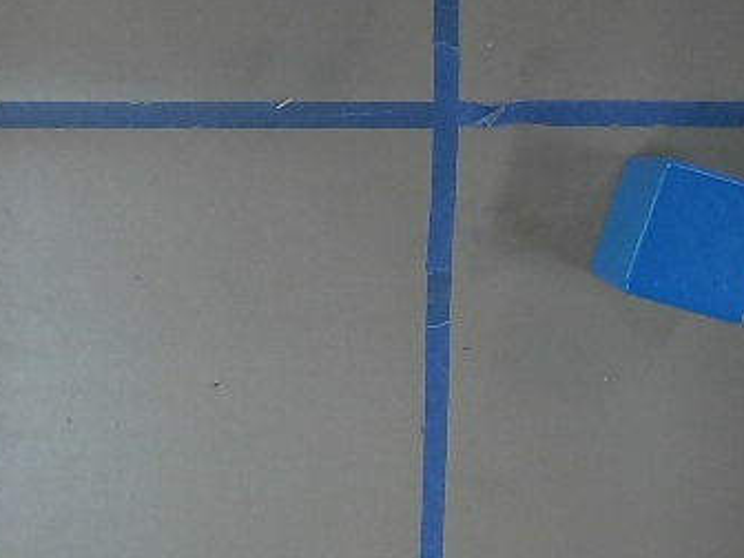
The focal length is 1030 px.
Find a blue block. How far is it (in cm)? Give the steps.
Position in the image: (689, 238)
Endpoints: (671, 303), (711, 174)
Apparent span = √((711 - 671)² + (303 - 174)²) = 135 px
Real span ≈ 4.7 cm
Distance = focal length × real span / apparent span = 1030 × 4.7 / 135 = 35.9 cm
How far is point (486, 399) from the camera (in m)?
0.438
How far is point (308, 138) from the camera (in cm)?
40.7
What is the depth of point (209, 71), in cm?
39.9
